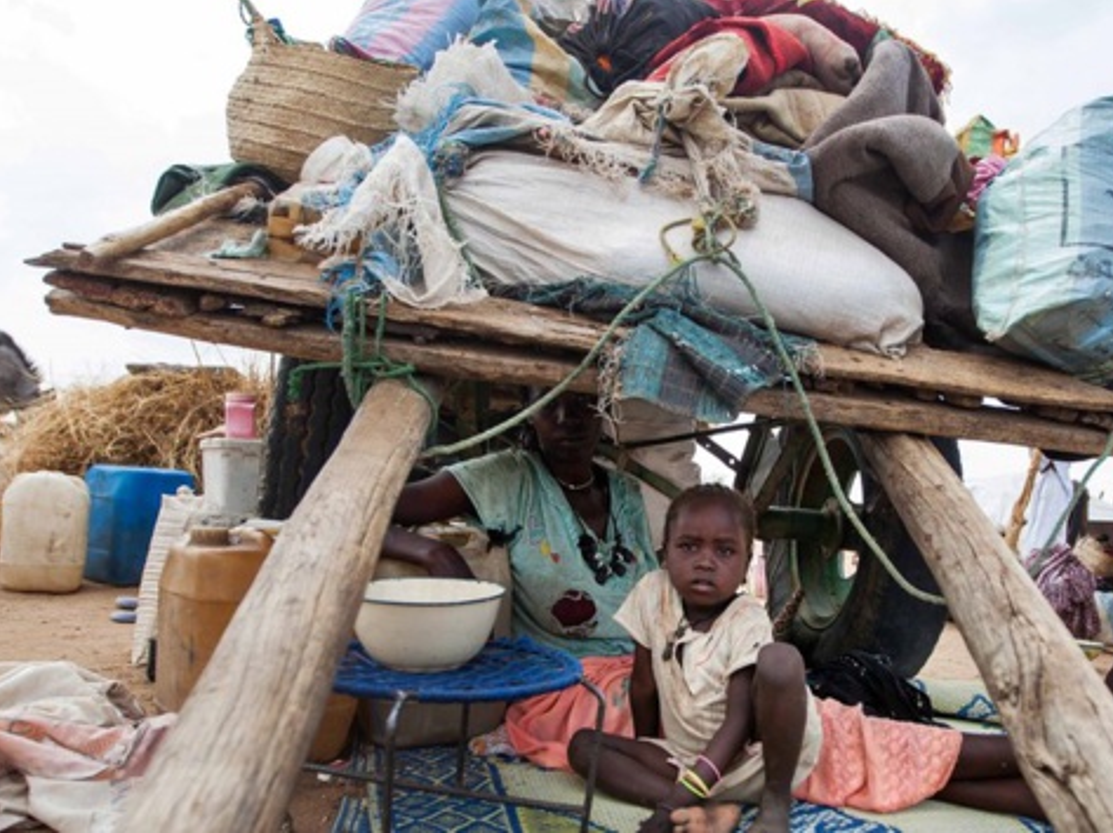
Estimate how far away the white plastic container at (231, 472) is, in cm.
343.0
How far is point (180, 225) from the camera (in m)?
2.19
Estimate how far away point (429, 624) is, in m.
1.92
